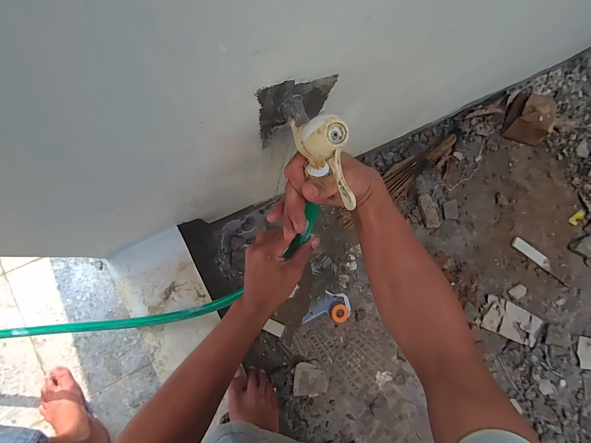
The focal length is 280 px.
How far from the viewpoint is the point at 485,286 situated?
34.97 inches

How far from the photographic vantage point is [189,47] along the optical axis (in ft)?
1.886

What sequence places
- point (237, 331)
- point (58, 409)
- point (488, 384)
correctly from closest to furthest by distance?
point (488, 384), point (237, 331), point (58, 409)

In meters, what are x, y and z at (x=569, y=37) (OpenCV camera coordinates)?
(0.964, -0.649, 0.981)

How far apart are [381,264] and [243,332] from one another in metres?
0.205

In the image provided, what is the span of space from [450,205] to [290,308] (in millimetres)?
581

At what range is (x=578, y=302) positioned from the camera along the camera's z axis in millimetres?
936

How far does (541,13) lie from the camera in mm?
1024

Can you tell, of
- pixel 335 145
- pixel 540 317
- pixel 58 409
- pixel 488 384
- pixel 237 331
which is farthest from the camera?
pixel 540 317

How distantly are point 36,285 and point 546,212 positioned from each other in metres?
1.557

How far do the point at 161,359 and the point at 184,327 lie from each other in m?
0.072

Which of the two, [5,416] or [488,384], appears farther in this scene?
[5,416]

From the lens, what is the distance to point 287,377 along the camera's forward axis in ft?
2.517

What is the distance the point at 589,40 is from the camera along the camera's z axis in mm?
948

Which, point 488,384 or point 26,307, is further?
point 26,307

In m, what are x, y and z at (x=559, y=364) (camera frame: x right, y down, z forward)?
(0.847, 0.458, 0.893)

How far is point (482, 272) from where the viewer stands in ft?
2.915

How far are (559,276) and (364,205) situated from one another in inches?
38.28

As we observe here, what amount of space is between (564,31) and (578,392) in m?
1.239

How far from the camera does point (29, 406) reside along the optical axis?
72.2 cm

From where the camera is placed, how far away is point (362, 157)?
2.843 feet

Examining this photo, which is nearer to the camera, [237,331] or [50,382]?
[237,331]

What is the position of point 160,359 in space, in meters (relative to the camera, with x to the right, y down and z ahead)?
(-0.267, 0.271, 0.548)
